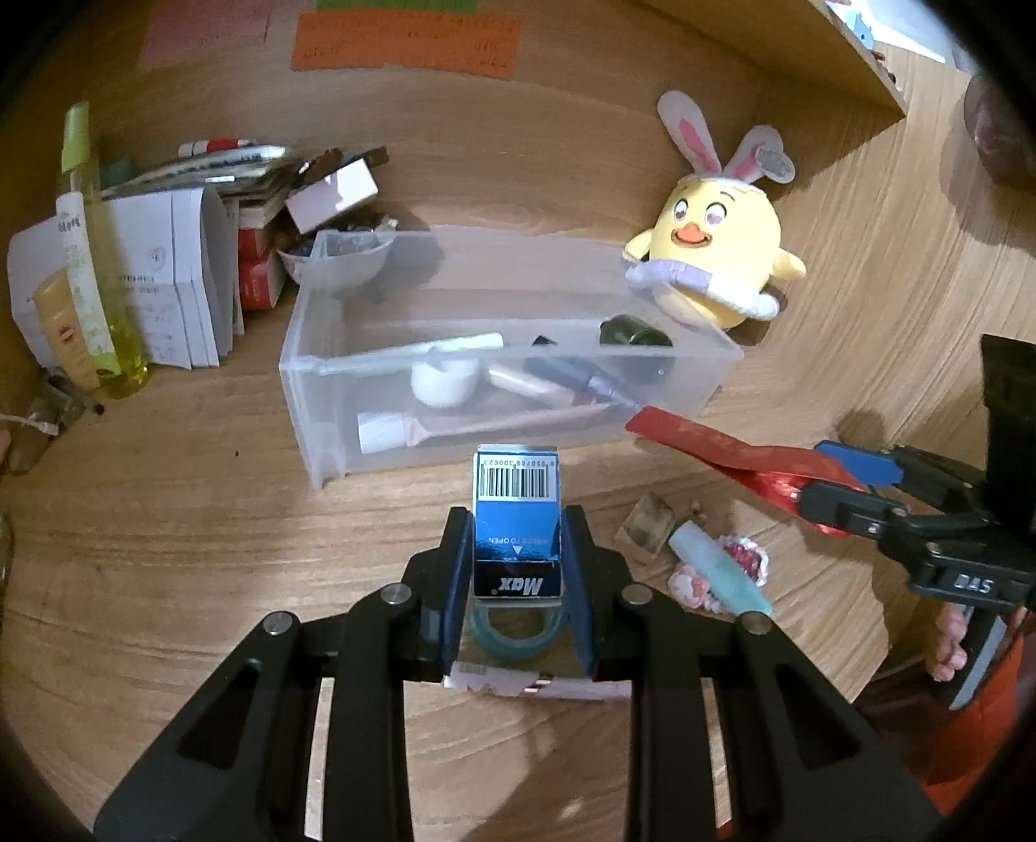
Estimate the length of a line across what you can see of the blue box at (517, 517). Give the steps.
True span ≈ 4.9 cm
Endpoints: (517, 445), (517, 601)
Span in pixels = 601 - 445 = 156 px
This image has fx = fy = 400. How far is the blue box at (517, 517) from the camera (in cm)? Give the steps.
Depth = focal length * true span / span in pixels = 400 * 4.9 / 156 = 12.6 cm
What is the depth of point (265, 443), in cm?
19.5
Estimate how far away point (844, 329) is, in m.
0.305
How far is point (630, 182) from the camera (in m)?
0.394
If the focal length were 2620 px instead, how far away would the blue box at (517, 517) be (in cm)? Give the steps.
Depth = focal length * true span / span in pixels = 2620 * 4.9 / 156 = 82.3 cm
